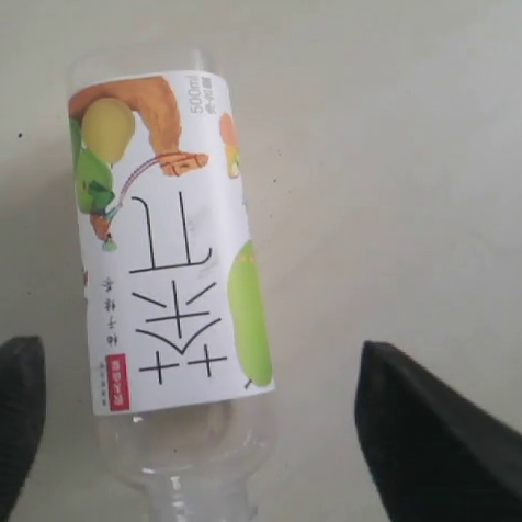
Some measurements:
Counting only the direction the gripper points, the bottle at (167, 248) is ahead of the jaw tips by 0.060 meters.
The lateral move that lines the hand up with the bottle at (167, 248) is 0.013 meters to the left.
